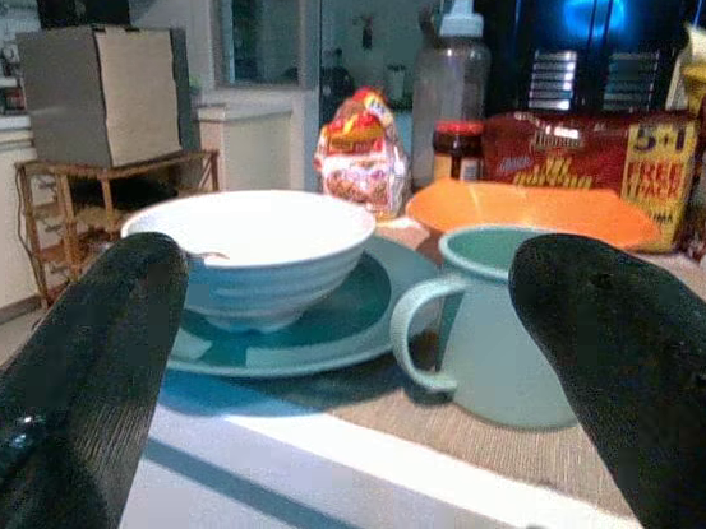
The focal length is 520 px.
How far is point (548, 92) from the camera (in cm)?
66.2
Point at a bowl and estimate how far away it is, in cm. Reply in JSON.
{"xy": [448, 204], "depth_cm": 47.7}
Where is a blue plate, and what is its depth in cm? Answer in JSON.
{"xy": [341, 332], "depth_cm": 31.7}
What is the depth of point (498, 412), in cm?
24.4
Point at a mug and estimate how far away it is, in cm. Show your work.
Location: (497, 375)
Opposite edges: (460, 230), (489, 420)
Apparent size = √((489 − 460)² + (420 − 230)²) = 192 px
Physical size ≈ 9.6 cm
Distance = focal length × physical size / apparent size = 520 × 9.6 / 192 = 26.0 cm
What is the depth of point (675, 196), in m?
0.452
